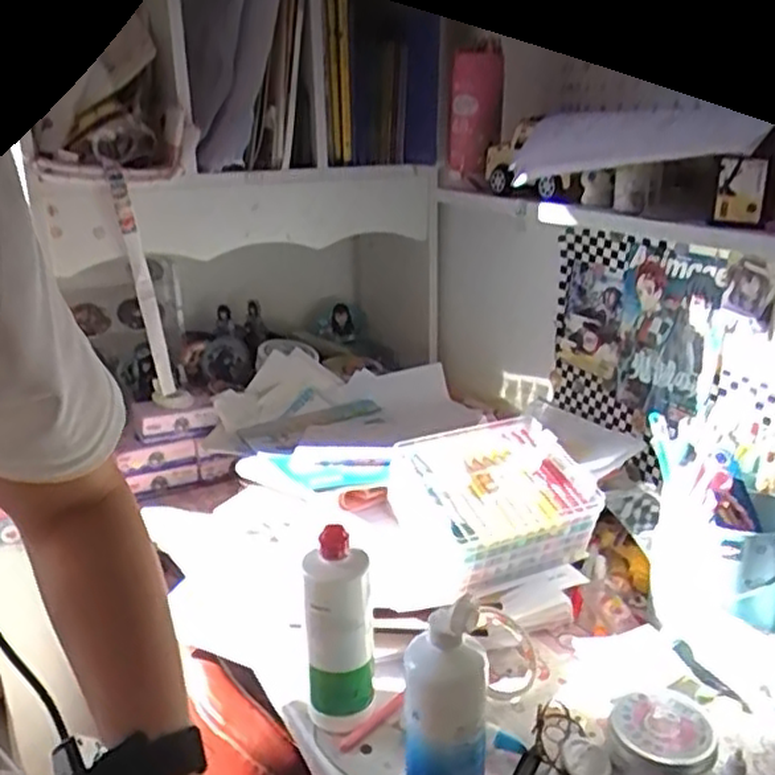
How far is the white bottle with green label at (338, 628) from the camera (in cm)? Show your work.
Opposite edges: (332, 523), (344, 732)
Physical span ≈ 17.3 cm
Span in the image = √((344 - 332)² + (732 - 523)²) = 209 px
Focal length ≈ 750 px
Depth = focal length × physical span / span in the image = 750 × 17.3 / 209 = 62.1 cm
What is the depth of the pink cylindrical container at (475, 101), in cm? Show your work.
Opposite edges: (479, 42), (471, 178)
Physical span ≈ 17.1 cm
Span in the image = √((479 - 471)² + (178 - 42)²) = 136 px
Depth = focal length × physical span / span in the image = 750 × 17.1 / 136 = 94.3 cm
